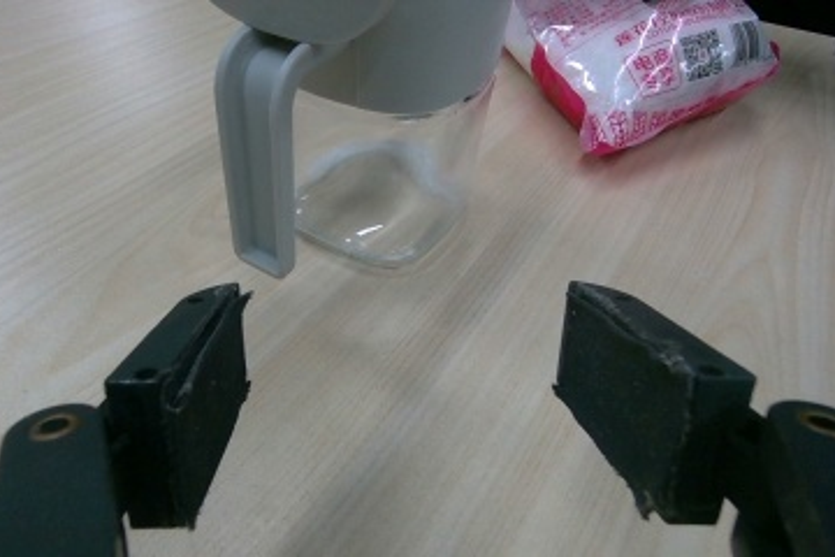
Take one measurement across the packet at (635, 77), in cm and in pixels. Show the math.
Physical span ≈ 12.9 cm
Endpoints: (534, 77), (768, 77)
Span in the image = 768 - 534 = 234 px
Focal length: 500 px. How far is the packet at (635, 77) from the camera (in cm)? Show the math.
Depth = focal length × physical span / span in the image = 500 × 12.9 / 234 = 27.6 cm
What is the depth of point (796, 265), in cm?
21.0
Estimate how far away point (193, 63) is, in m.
0.317
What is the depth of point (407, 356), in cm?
17.0
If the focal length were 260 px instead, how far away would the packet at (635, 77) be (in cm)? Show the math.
Depth = focal length × physical span / span in the image = 260 × 12.9 / 234 = 14.3 cm
